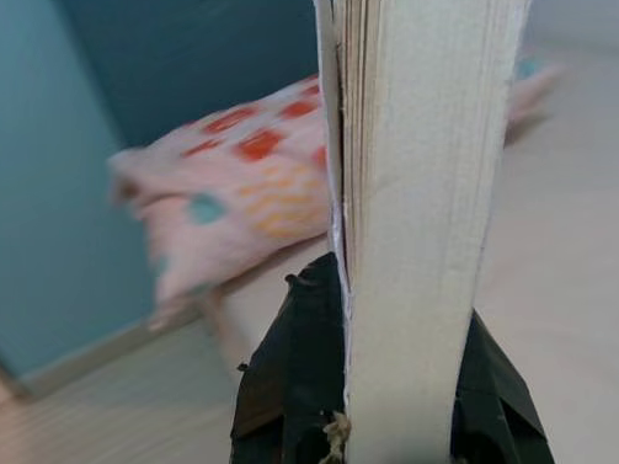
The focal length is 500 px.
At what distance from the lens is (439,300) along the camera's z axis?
0.060 meters

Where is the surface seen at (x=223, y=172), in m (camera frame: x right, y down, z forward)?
(-0.113, -0.079, 0.657)

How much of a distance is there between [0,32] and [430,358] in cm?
99.6

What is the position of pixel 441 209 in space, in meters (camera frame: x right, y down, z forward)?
(0.015, -0.003, 0.058)

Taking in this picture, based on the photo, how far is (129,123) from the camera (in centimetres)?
91.3

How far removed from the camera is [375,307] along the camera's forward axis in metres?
0.061

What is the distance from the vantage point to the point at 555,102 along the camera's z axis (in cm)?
80.7

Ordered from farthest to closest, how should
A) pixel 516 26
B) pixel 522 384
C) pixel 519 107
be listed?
pixel 519 107 > pixel 522 384 > pixel 516 26

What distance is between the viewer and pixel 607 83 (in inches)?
31.94

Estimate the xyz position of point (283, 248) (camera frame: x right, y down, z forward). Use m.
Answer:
(-0.034, 0.020, 0.659)

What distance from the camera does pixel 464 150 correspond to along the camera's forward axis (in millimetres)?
57

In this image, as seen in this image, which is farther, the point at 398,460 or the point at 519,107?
the point at 519,107

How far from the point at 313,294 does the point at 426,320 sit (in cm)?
2.4

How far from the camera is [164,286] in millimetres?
591

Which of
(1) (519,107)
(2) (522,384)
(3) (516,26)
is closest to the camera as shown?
(3) (516,26)

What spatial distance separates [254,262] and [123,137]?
449 mm

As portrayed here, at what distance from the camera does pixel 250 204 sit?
0.622m

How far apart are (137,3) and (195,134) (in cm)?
25.7

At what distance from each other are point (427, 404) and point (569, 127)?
818 mm

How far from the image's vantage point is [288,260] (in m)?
0.669
